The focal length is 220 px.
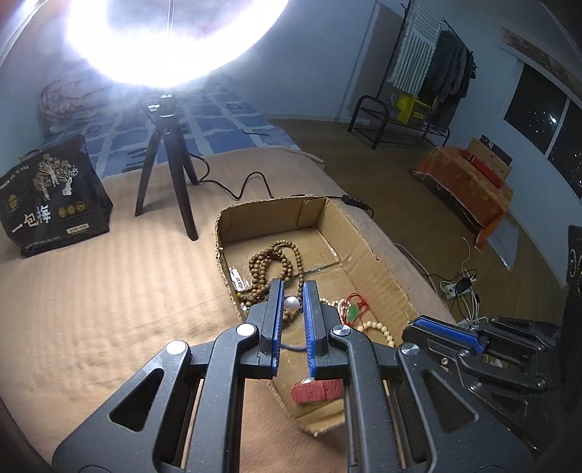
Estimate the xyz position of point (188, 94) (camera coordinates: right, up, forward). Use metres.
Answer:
(-0.504, 0.653, 0.863)

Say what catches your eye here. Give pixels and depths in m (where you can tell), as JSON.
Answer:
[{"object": "pearl earring", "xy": [291, 303]}, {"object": "cardboard box", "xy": [361, 257], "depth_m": 0.287}]

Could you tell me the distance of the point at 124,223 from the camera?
0.290m

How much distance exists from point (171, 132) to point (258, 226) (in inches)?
6.99

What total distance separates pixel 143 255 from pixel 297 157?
1.362ft

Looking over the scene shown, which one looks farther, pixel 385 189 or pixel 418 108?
pixel 418 108

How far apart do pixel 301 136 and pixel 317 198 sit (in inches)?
52.63

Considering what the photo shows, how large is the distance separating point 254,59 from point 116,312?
5.427 ft

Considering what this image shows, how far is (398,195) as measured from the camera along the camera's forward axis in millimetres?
1216

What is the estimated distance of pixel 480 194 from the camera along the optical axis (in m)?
1.039

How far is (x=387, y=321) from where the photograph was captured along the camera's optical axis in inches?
9.88

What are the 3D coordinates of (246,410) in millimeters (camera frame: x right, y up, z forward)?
(-46, -183, 167)

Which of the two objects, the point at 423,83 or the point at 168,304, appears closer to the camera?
the point at 168,304

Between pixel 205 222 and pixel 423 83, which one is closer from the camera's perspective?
pixel 205 222

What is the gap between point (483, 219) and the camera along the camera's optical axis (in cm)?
106.0

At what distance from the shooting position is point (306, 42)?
1.253 m

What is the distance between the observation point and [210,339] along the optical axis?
215 mm

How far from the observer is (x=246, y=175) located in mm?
437
